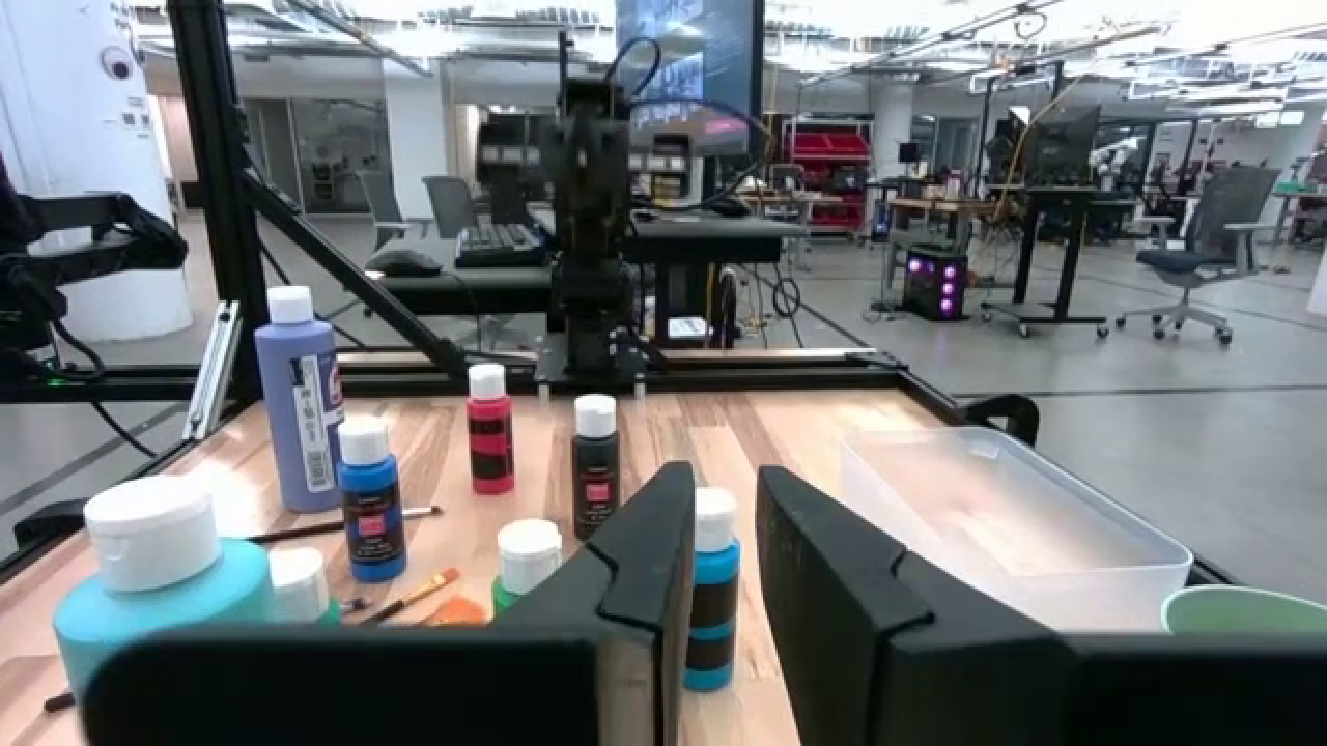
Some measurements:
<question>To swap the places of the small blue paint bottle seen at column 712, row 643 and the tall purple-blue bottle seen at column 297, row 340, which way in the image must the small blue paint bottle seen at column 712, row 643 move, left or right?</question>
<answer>Left.</answer>
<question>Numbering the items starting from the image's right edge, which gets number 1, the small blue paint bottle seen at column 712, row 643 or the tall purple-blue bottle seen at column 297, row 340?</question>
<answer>The small blue paint bottle.</answer>
